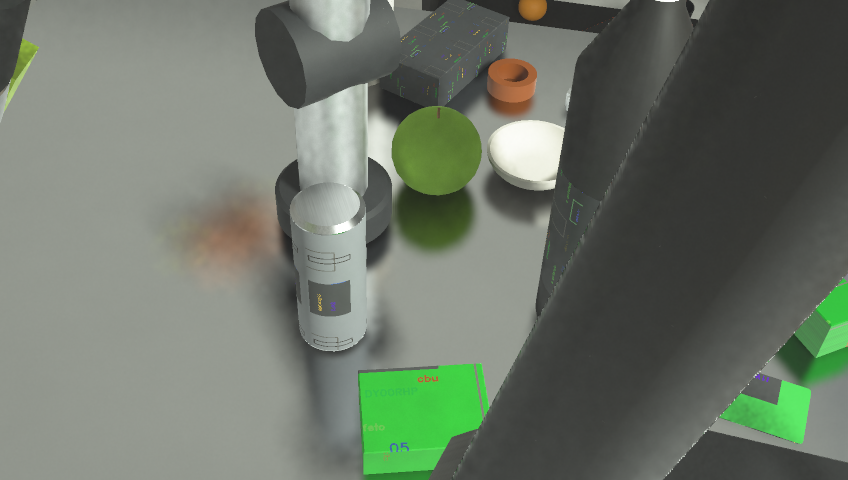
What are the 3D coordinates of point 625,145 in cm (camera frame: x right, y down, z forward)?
(12.9, -6.0, 63.9)

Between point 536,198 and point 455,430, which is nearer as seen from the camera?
point 455,430

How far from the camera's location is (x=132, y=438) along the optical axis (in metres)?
0.714

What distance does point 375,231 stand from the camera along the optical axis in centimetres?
85.4

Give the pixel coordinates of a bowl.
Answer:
(527, 153)

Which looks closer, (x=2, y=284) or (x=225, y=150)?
(x=2, y=284)

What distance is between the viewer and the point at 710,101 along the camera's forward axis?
246 millimetres

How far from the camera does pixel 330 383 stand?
29.67 inches

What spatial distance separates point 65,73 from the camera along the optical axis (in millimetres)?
1019

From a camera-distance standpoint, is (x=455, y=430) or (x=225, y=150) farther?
(x=225, y=150)

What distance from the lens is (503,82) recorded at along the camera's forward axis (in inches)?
39.42

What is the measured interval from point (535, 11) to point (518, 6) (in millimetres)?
48

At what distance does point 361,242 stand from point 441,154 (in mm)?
175

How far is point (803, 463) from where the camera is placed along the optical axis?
2.322 ft

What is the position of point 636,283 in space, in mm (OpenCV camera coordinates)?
(61, 13, 288)

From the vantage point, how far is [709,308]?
0.276 meters

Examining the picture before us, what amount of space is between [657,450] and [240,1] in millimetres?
906

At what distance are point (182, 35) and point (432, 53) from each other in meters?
0.281
